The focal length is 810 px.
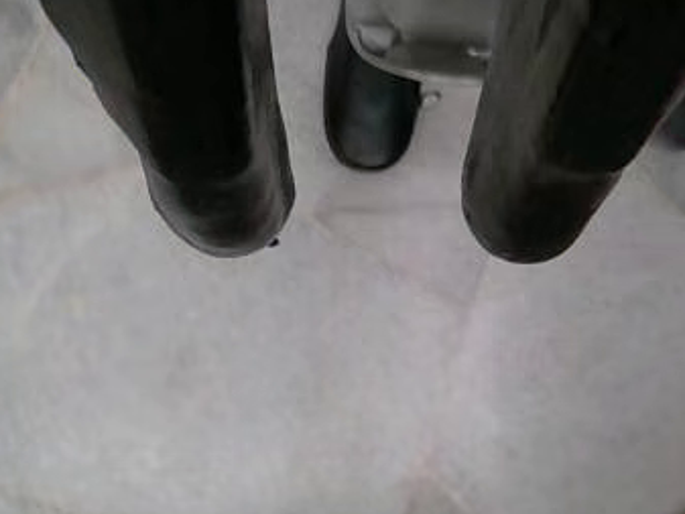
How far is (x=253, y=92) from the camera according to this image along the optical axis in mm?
72

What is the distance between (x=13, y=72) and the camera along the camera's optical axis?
1.982 ft

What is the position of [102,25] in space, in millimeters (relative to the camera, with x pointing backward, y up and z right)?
(-63, 18, -19)

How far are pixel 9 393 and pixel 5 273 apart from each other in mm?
90

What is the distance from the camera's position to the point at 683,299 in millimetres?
627

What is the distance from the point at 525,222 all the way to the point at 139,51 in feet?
0.152

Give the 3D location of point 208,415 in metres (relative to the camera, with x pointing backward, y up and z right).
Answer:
(-0.613, -0.122, -0.102)

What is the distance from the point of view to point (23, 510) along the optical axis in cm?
60.5

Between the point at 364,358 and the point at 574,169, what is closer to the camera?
the point at 574,169

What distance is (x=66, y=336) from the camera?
0.607 m

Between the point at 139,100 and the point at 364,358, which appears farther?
the point at 364,358

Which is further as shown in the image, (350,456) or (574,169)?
(350,456)

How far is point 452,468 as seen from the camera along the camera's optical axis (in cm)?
62.2

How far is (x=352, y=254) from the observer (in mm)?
617

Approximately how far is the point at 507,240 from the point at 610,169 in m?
0.024

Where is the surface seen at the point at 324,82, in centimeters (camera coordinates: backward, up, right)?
(-61.4, 13.2, -1.3)

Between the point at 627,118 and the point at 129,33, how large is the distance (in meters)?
0.041

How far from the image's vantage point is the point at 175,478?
61.2 centimetres

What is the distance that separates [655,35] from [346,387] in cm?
57.0

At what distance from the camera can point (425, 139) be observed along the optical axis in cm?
61.9

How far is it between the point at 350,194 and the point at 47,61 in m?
0.246
